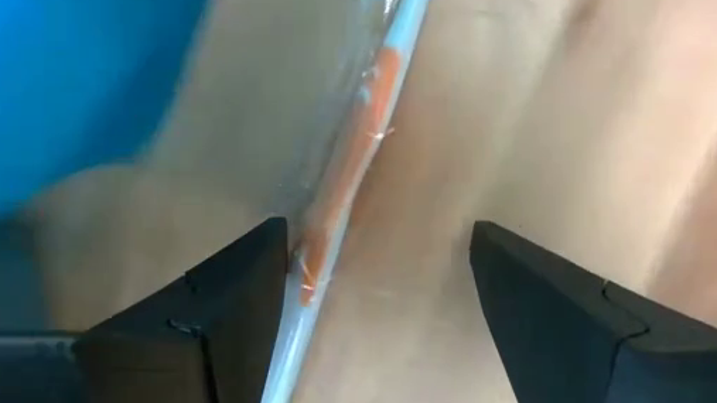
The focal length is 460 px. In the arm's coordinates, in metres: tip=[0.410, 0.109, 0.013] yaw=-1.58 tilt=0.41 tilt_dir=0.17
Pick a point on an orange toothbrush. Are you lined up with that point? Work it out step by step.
Orange toothbrush: pixel (345, 187)
Going straight down, the gripper lands at: (383, 249)
Gap right in the picture ~ -0.009 m
Gap up in the picture ~ 0.014 m
Picture right, in the arm's axes = (cos(yaw), sin(yaw)) = (cos(-1.58), sin(-1.58)) = (-0.009, -1.000)
Picture up, in the arm's axes = (-sin(yaw), cos(yaw)) = (1.000, -0.009)
Move = gap right * picture right + gap up * picture up = -0.009 * (-0.009, -1.000) + 0.014 * (1.000, -0.009) = (0.014, 0.009) m
Goal = tip + move = (0.410, 0.109) + (0.014, 0.009) = (0.424, 0.118) m
Distance to move = sqrt(0.014**2 + 0.009**2) = 0.017 m
Lined up (within 0.02 m)? 0.017 < 0.02, so yes
